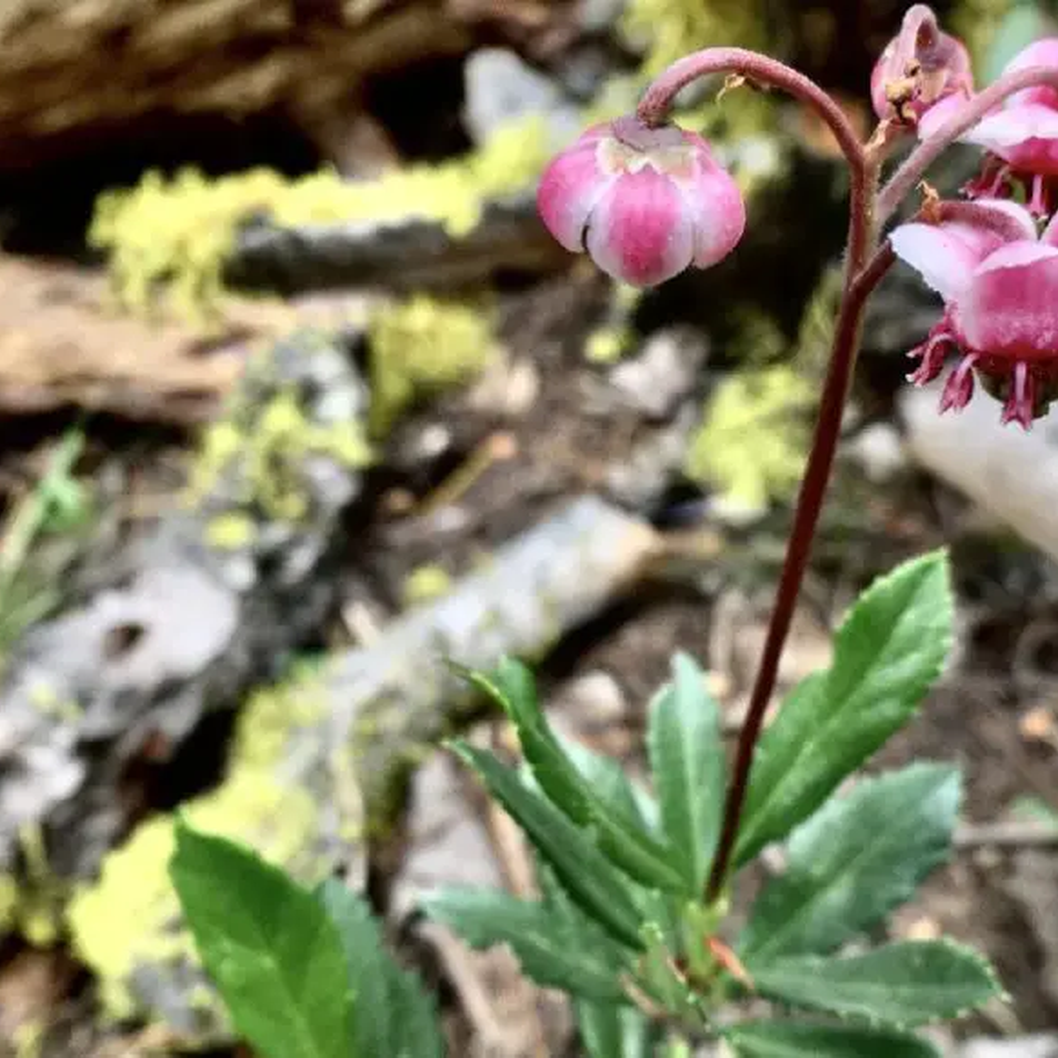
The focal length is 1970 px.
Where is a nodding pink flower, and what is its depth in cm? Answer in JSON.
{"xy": [1031, 300], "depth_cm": 17.4}
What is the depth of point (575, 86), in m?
0.42
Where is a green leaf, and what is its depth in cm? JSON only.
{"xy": [849, 700], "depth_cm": 21.8}
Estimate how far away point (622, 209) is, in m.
0.18
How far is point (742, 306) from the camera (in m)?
0.40
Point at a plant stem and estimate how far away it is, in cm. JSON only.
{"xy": [795, 551], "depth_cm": 20.3}
